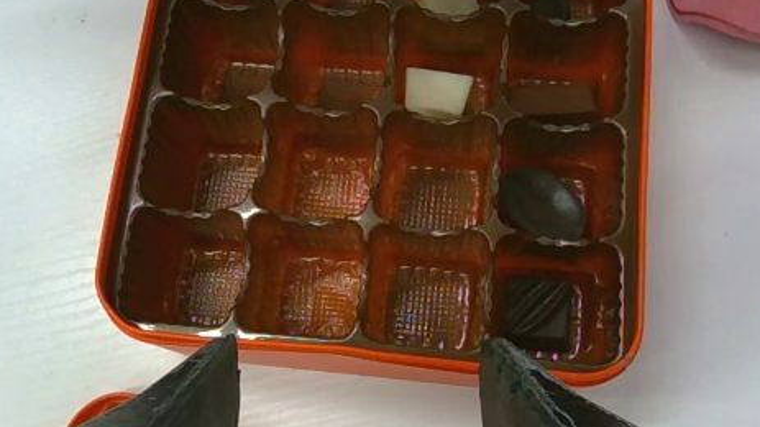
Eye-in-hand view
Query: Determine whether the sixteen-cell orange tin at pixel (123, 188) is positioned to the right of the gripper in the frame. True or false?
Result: false
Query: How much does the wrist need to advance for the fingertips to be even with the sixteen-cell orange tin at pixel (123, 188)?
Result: 4.0 in
